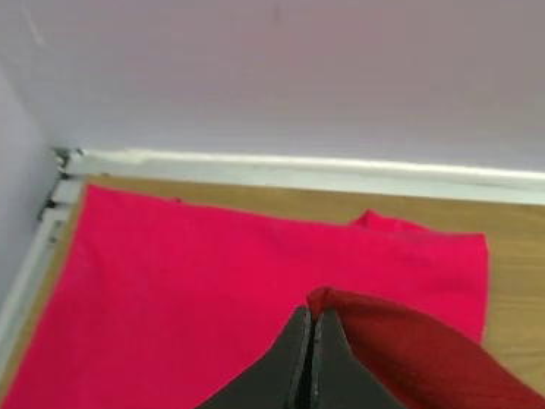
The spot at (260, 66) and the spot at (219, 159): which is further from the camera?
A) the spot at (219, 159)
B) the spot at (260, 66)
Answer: A
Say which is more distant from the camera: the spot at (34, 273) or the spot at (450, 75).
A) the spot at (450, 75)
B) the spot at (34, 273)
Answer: B
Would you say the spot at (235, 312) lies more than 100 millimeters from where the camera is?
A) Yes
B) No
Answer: A
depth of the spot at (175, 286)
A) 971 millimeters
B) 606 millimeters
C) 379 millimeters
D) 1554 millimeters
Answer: C
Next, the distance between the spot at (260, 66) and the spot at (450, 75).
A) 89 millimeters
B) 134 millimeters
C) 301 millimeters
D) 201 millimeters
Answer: B
